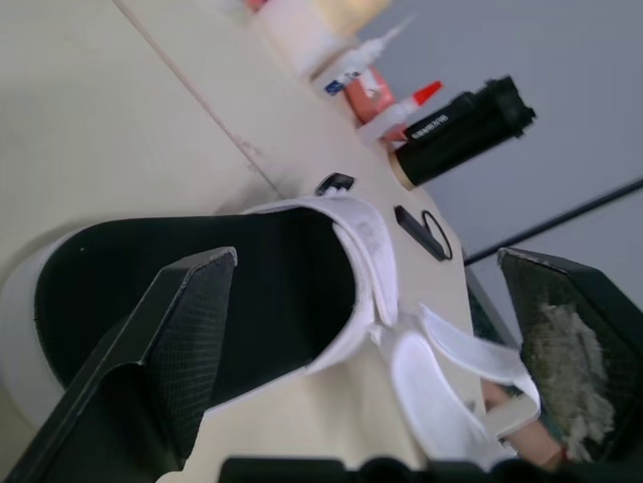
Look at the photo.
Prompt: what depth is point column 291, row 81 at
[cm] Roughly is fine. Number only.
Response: 46

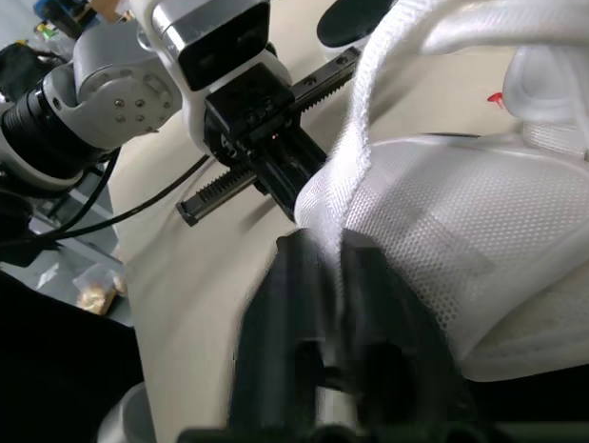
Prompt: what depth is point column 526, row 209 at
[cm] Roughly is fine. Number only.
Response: 9

